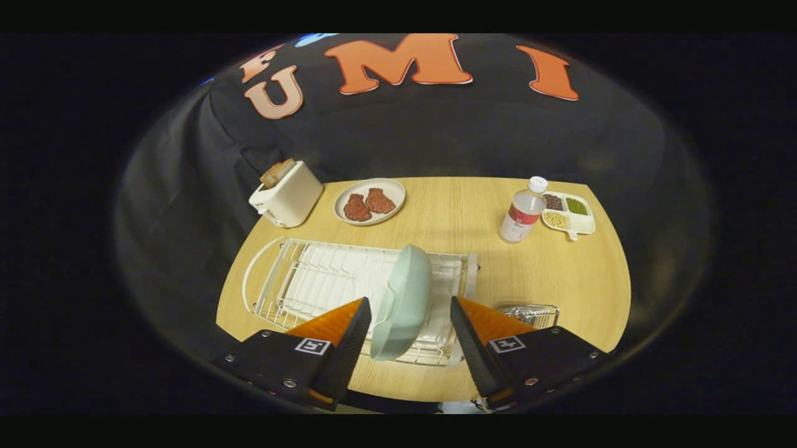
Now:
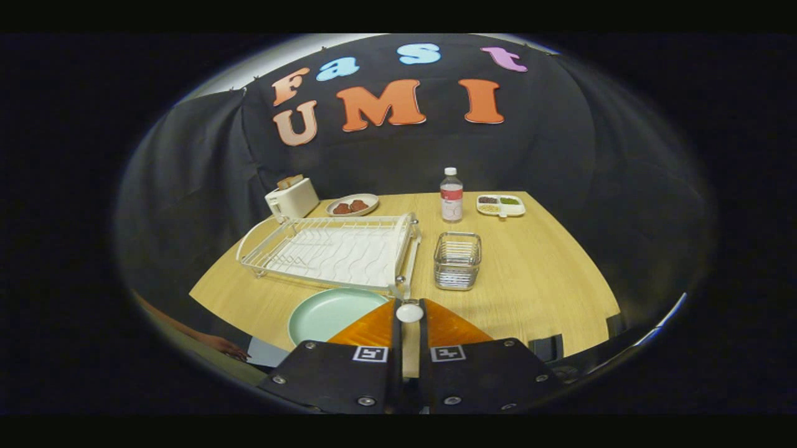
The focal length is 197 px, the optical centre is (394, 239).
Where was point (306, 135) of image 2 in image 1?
[290, 105]
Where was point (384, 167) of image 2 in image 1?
[407, 133]
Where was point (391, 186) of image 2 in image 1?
[419, 162]
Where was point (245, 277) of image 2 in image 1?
[260, 323]
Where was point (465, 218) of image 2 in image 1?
[525, 230]
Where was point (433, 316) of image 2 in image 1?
on the gripper
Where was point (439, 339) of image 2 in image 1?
on the gripper
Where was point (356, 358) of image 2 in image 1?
on the gripper
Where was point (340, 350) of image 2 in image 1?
on the gripper
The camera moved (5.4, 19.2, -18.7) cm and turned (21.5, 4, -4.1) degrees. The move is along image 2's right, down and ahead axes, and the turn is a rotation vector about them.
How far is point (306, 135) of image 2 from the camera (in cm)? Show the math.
Same point in image 1: (290, 105)
Lens distortion: too large to triangulate
Estimated depth ≈ 71.2 cm
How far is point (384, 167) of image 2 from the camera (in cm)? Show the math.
Same point in image 1: (407, 133)
Lens distortion: too large to triangulate
Estimated depth ≈ 74.2 cm
